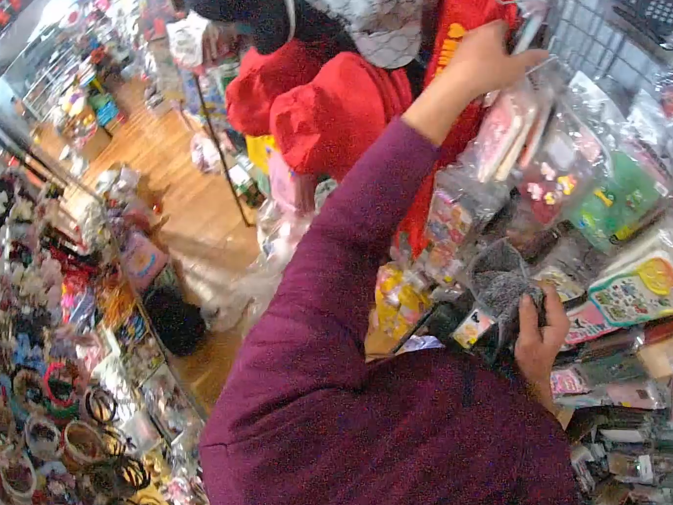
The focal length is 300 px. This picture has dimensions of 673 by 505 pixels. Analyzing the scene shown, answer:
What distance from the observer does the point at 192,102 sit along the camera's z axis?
1278mm

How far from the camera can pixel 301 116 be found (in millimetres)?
484

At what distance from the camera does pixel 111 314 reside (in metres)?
1.370

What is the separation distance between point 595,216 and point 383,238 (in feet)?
0.942

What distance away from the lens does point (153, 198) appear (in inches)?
91.25

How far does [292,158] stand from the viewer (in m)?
0.539

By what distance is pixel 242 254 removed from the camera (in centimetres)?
207.1

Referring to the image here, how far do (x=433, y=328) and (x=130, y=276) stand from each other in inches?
68.31

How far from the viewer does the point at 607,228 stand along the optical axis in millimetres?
268

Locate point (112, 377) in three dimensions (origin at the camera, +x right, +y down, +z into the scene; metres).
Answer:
(-1.287, 0.670, 1.240)

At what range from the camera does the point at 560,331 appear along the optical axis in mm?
254

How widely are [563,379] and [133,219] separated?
106.34 inches

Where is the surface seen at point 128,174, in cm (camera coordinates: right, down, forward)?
(-188.6, -72.9, 218.0)

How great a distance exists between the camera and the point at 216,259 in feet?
6.739

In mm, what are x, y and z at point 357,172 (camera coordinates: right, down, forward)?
(20, -78, 286)
